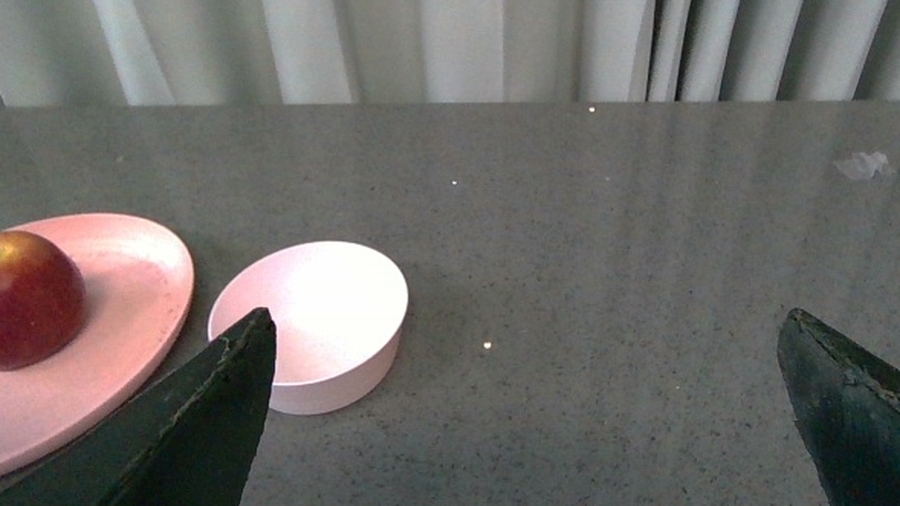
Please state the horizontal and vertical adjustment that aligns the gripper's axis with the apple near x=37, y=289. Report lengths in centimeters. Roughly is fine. left 28 centimeters, down 17 centimeters
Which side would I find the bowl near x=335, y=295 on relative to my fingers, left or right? left
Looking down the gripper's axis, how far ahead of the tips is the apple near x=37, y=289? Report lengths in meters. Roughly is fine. about 0.21 meters
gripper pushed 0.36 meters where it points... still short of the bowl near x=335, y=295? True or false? false
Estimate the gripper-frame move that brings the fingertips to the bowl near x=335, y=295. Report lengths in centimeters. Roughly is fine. left 11 centimeters, down 21 centimeters, forward 26 centimeters
